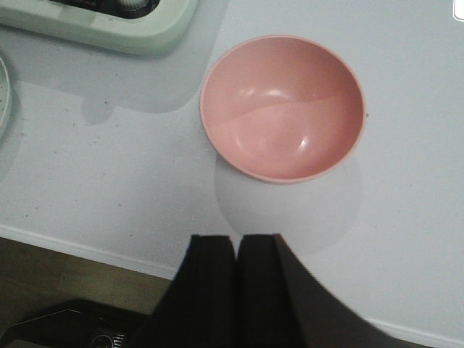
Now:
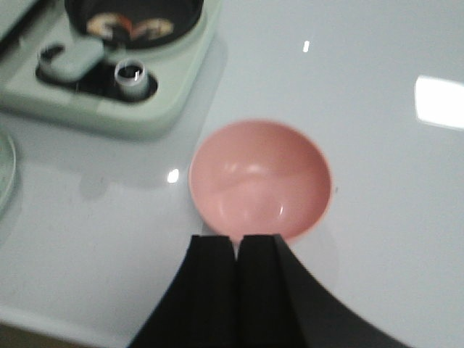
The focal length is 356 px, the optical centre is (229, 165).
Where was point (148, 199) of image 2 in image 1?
[157, 125]
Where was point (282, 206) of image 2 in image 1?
[305, 135]
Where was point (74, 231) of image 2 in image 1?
[80, 159]
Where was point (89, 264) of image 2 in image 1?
[99, 193]
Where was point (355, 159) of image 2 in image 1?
[389, 80]
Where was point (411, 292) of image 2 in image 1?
[436, 227]
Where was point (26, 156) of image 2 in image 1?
[20, 75]
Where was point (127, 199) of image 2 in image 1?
[135, 125]
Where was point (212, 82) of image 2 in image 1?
out of view
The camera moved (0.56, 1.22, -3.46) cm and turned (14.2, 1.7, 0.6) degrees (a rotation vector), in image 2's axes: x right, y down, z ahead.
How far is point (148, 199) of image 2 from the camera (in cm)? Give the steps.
Same point in image 1: (157, 125)
Lens distortion: small
Corrected for the turn = (157, 125) rotated by (-14.2, -1.7, -0.6) degrees = (146, 215)
Shift in y = 215 − 199 = 16 px
Pixels from centre = 215 − 165 = 50 px
Depth = (focal length × move down − pixels from centre × move ahead) ÷ shift = (356 × 1.22 − 50 × (-3.46)) ÷ 16 = (434.32 − (-173)) ÷ 16 = 607.32 ÷ 16 = 38.0 cm
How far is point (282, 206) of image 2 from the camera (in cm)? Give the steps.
Same point in image 1: (305, 135)
Lens distortion: small
Corrected for the turn = (305, 135) rotated by (-14.2, -1.7, -0.6) degrees = (295, 223)
Shift in y = 223 − 206 = 17 px
Pixels from centre = 223 − 165 = 58 px
Depth = (focal length × move down − pixels from centre × move ahead) ÷ shift = (356 × 1.22 − 58 × (-3.46)) ÷ 17 = (434.32 − (-200.68)) ÷ 17 = 635 ÷ 17 = 37.4 cm
